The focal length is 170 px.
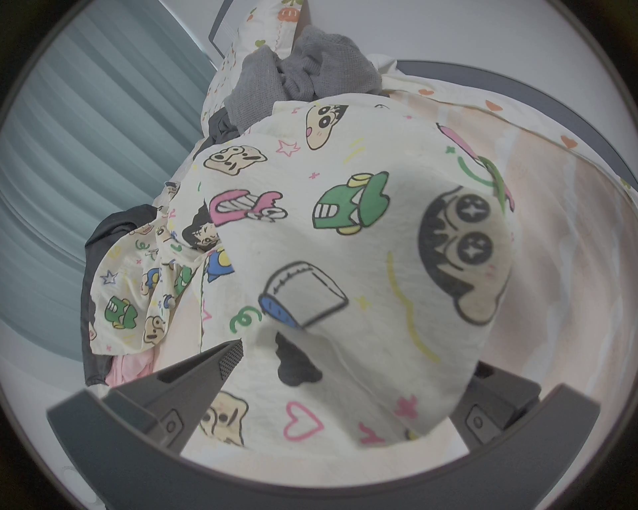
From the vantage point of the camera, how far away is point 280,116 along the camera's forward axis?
0.138 m

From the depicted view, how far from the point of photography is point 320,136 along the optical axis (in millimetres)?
121

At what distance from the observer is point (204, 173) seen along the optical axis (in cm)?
11.1

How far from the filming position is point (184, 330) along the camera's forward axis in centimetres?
15.6

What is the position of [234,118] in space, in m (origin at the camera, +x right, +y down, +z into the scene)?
(-0.137, -0.224, 0.217)

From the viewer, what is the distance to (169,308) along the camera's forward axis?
0.561ft

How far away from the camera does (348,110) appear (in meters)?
0.108

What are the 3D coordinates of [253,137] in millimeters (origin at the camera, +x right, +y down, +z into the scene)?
(-64, -116, 143)

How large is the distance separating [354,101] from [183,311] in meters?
0.288

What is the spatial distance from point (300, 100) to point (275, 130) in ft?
0.333

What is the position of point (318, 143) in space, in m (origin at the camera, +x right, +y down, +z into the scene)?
(0.000, -0.089, 0.122)

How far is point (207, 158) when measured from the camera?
0.397ft

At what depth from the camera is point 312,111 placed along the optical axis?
123 millimetres

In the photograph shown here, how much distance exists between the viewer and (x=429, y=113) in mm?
156
